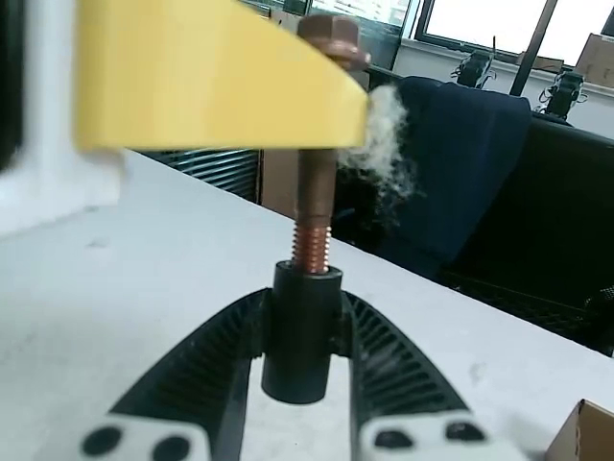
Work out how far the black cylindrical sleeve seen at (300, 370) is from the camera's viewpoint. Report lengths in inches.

4.8 in

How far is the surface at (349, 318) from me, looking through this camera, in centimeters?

11.7 cm

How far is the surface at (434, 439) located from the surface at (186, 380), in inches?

1.9 in

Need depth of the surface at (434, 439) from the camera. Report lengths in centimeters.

7.5 cm

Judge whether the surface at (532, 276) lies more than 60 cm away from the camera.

no

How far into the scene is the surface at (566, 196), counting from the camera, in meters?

0.388 m

